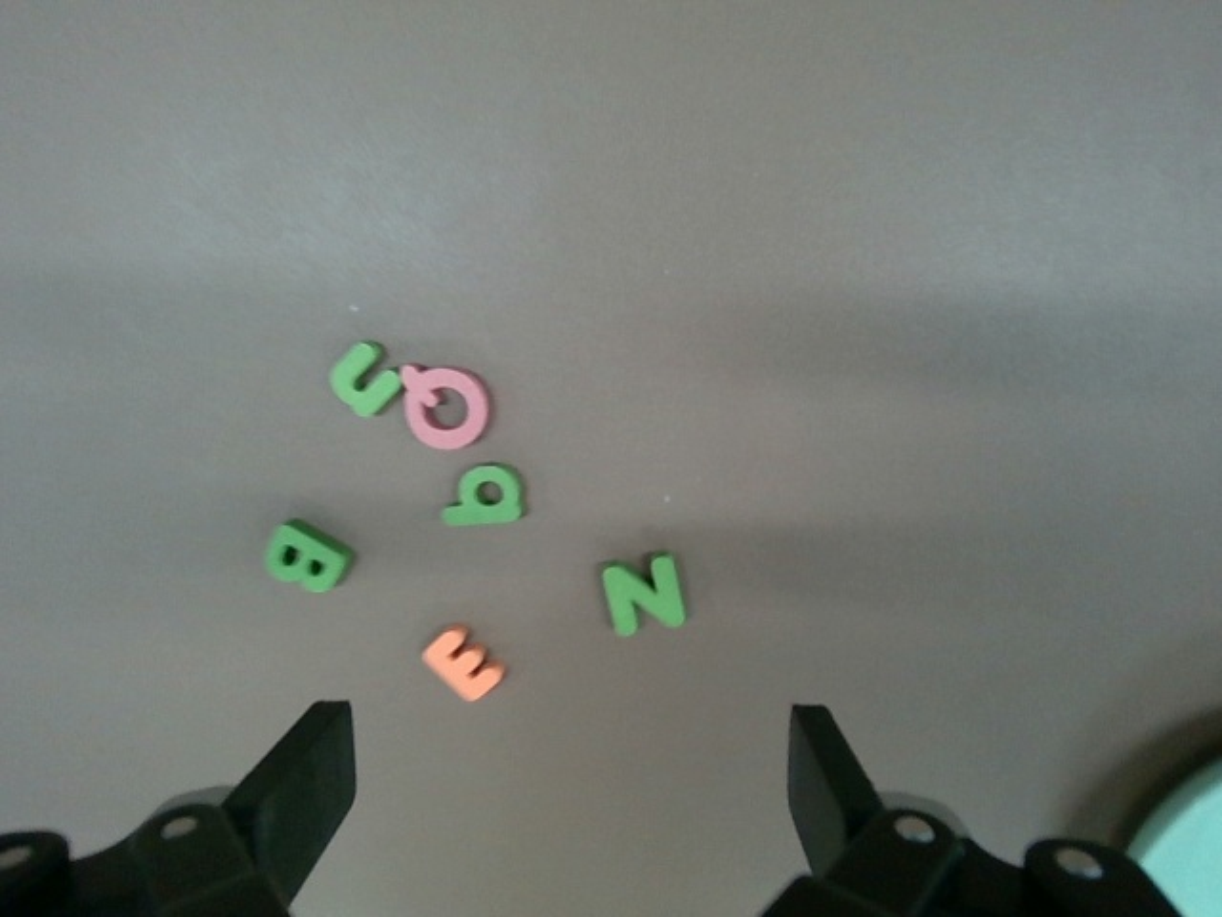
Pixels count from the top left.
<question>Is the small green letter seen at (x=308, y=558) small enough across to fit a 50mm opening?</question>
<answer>Yes</answer>
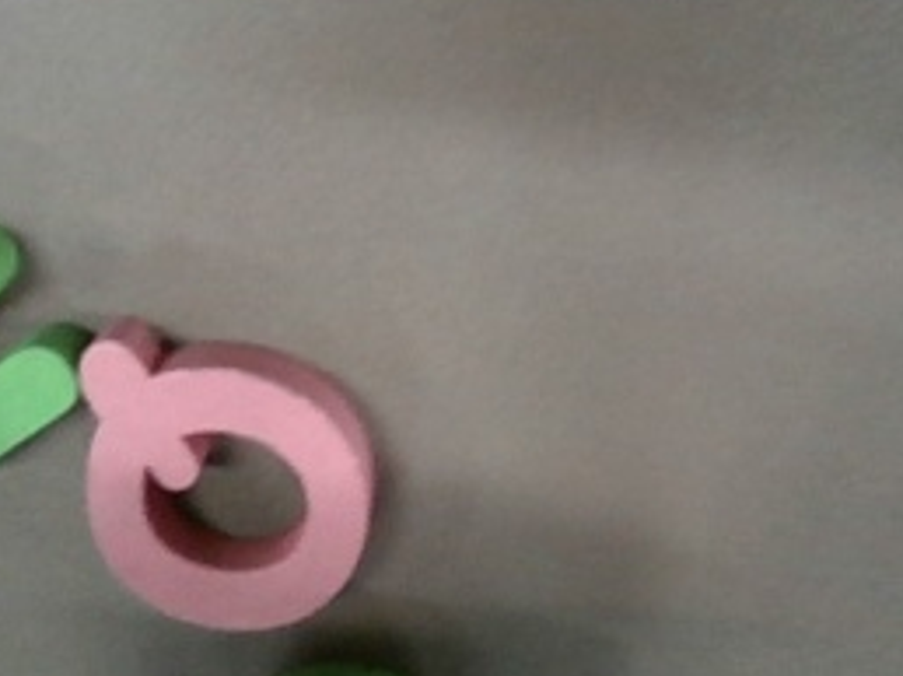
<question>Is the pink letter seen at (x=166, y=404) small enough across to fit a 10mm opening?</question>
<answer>No</answer>
